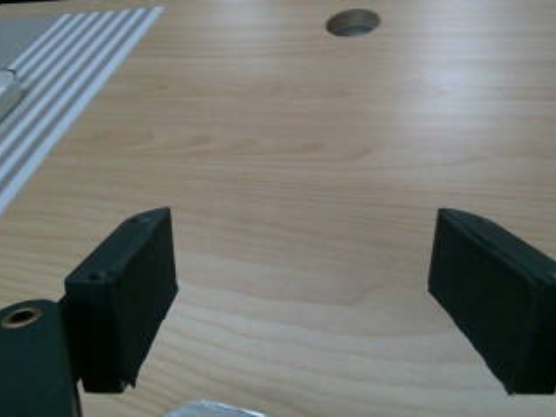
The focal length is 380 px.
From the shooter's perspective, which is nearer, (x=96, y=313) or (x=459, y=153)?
(x=96, y=313)

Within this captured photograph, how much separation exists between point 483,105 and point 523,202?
83 millimetres

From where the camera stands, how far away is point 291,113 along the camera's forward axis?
0.286m

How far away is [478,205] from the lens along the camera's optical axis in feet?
0.691

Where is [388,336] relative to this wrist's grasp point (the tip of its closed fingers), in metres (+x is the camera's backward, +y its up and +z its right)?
(-0.065, -0.053, 0.045)

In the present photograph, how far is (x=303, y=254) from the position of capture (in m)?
0.211

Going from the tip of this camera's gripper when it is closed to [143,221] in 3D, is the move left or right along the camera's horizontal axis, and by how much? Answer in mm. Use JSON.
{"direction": "left", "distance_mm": 39}

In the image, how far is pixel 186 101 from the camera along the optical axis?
1.044 ft

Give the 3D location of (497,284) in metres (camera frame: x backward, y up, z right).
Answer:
(-0.074, -0.015, 0.043)

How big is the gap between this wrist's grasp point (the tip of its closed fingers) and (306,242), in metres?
0.104

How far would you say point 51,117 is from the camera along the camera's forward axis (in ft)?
1.120

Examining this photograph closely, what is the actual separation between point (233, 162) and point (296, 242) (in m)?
0.082

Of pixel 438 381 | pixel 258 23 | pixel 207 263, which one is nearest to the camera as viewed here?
pixel 438 381

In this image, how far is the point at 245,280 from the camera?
0.208 metres

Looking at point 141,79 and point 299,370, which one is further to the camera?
point 141,79

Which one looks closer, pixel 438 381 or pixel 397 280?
pixel 438 381

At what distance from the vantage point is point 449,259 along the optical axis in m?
0.089

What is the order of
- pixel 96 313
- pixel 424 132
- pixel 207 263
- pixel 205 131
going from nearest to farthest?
pixel 96 313 → pixel 207 263 → pixel 424 132 → pixel 205 131

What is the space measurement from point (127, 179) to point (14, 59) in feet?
0.959

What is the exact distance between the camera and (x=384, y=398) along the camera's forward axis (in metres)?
0.162

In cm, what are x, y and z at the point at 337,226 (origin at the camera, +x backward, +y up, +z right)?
(-21.8, -1.0, 3.4)

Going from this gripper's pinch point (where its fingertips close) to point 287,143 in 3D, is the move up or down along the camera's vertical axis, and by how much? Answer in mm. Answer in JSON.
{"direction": "up", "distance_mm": 52}

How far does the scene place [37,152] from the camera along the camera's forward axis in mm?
312

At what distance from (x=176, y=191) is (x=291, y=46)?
180mm

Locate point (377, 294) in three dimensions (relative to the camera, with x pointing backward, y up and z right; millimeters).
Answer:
(-190, -43, 50)

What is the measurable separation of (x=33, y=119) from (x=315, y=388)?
13.41 inches
